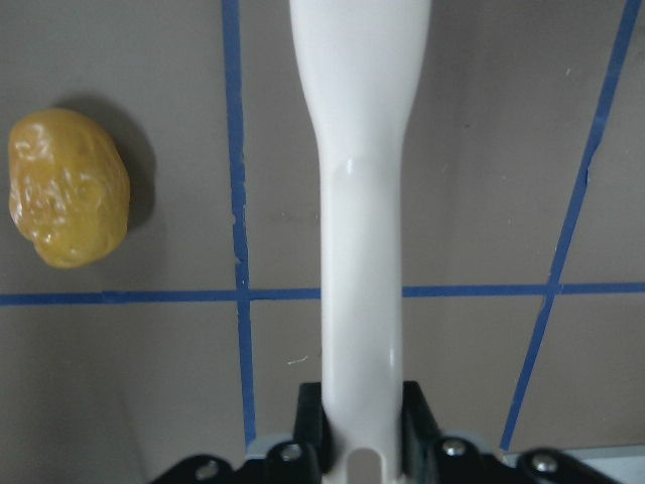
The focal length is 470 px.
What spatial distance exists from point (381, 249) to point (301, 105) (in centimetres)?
18.9

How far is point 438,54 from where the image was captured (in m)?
0.29

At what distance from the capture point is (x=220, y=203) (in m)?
0.32

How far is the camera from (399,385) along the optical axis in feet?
0.45

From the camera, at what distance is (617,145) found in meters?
0.33

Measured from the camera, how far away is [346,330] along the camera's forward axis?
0.13 m

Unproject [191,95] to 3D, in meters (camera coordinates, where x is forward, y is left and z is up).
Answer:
(0.289, 0.082, 0.092)

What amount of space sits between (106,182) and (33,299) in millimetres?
136

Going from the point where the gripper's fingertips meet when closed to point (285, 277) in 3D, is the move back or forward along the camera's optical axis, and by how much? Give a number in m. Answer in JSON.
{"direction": "forward", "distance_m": 0.192}

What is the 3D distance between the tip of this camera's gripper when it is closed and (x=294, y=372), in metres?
0.24

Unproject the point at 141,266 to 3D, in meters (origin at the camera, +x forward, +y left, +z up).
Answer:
(0.338, 0.132, -0.017)

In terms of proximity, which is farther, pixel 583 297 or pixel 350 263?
pixel 583 297

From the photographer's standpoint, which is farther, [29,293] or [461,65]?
[29,293]

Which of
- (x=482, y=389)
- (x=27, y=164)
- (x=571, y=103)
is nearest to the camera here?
(x=27, y=164)

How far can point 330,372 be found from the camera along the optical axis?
0.444ft

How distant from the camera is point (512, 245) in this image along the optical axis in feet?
1.17

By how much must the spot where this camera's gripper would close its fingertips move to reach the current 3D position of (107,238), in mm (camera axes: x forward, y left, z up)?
(124, 144, 61)

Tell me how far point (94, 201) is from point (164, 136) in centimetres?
6.1

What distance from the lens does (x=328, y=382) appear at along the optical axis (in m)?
0.14

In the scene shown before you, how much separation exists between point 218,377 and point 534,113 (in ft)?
1.02

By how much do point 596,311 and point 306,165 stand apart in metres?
0.27

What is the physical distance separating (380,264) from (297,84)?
192 millimetres

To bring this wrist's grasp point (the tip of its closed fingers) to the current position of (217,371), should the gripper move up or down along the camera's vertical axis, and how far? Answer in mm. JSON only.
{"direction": "down", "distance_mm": 48}

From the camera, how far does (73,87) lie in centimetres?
28.2

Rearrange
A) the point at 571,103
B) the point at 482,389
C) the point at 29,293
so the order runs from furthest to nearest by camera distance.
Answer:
the point at 482,389 → the point at 29,293 → the point at 571,103

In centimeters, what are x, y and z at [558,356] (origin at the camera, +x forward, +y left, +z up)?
(41.0, -20.6, -9.9)

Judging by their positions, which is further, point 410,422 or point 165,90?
point 165,90
